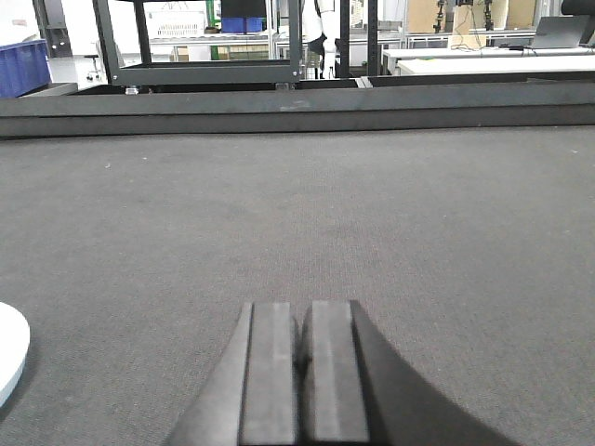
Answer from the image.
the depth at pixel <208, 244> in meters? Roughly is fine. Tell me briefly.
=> Maybe 0.50 m.
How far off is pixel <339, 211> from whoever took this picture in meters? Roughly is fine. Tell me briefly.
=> Estimated at 0.57 m.
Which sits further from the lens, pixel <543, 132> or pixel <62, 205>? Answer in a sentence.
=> Pixel <543, 132> is farther.
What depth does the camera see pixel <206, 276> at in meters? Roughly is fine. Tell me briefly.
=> Around 0.44 m.
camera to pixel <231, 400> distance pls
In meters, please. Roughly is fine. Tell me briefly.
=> Maybe 0.08 m.
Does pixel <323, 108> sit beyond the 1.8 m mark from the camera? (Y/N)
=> N
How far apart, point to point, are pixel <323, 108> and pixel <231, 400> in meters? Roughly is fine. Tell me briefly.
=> About 0.91 m, straight-line.
